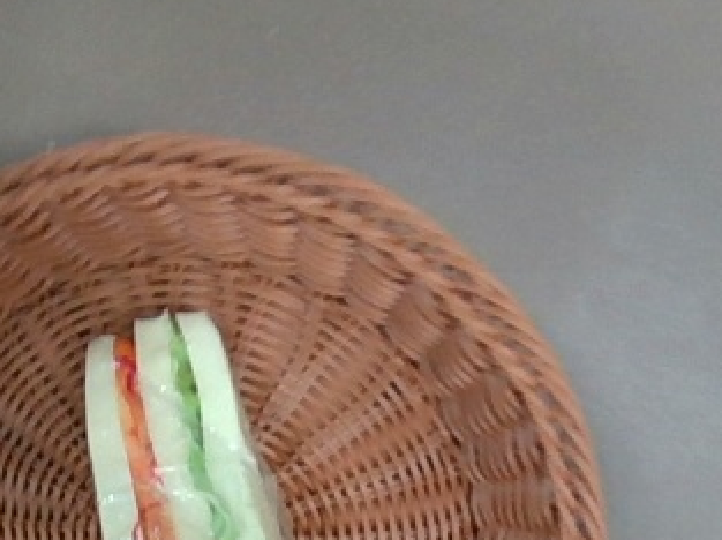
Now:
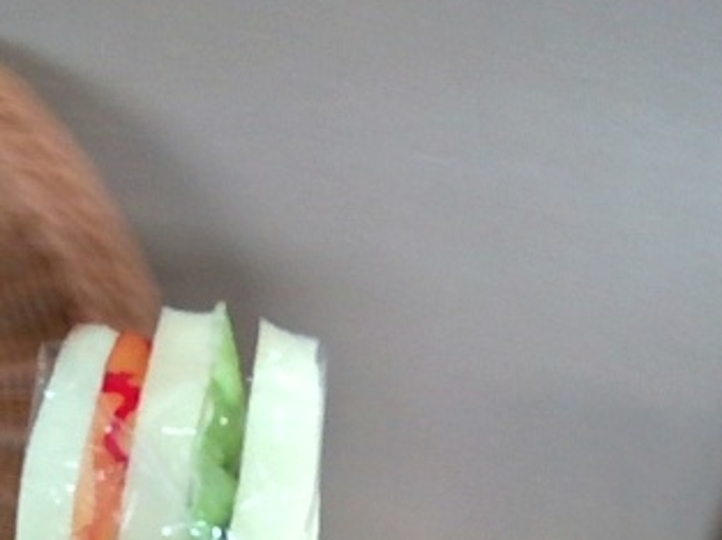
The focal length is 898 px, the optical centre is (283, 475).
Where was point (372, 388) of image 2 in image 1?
out of view
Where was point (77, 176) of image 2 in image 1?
[588, 457]
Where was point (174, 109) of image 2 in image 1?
[616, 382]
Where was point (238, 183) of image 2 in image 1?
[649, 461]
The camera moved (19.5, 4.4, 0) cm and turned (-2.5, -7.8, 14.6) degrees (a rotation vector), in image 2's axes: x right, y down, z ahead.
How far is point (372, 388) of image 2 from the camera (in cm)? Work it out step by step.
In image 1: out of view, so can't triangulate
Depth by eye ≈ 33.9 cm
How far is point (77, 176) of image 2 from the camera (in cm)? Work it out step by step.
In image 1: (588, 457)
Lens distortion: small
Corrected for the turn = (588, 457) rotated by (2.5, 7.8, -14.6) degrees = (711, 319)
Disparity in x = 711 - 77 = 634 px
Pixels from centre = 711 - 283 = 428 px
Depth = (focal length · move right - pixels from centre · move ahead) / disparity = (898 · 19.5 - 428 · 0) / 634 = (17511 - 0) / 634 = 17511 / 634 = 27.6 cm
